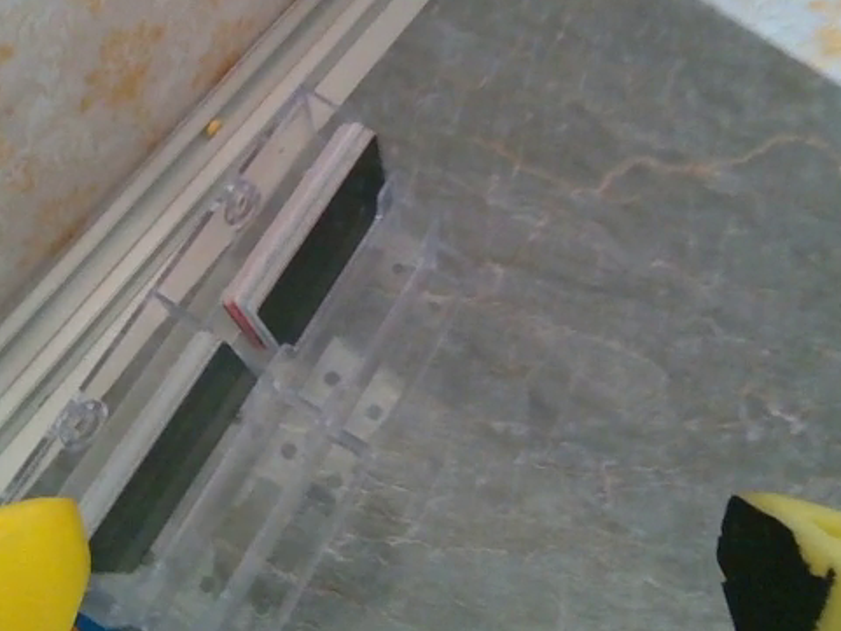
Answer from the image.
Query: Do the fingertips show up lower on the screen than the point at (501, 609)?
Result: no
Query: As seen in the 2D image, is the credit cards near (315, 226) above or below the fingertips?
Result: above
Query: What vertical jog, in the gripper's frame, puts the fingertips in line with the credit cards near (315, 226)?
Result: 21 mm down
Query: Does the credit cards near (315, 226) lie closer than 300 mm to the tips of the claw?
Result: yes
